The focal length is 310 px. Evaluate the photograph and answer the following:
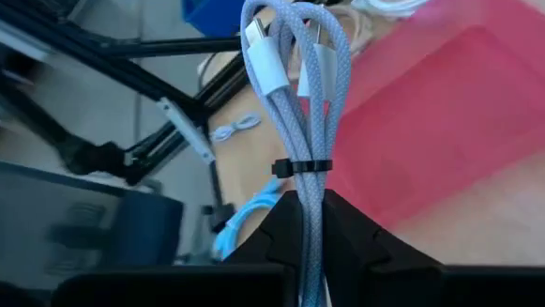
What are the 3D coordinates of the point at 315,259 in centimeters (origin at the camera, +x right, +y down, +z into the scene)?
(1.2, 3.0, 8.7)

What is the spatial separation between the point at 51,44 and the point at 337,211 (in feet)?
1.738

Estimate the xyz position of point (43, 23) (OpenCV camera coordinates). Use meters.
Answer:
(-0.325, -0.184, 0.425)

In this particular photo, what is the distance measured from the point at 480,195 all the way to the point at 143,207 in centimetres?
118.7

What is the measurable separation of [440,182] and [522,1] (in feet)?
0.601

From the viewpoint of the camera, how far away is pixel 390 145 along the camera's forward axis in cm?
36.6

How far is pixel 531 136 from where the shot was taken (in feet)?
0.914

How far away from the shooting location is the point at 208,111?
635 millimetres

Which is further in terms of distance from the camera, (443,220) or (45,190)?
(45,190)

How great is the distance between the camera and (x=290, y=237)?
0.068 metres

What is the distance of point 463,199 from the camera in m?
0.301

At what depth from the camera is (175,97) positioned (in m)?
0.586

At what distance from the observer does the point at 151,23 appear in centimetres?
346.3

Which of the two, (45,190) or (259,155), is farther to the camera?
(45,190)

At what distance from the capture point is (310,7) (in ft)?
0.295

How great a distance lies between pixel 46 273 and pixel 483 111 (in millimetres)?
1485

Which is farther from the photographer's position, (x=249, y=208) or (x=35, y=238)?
(x=35, y=238)
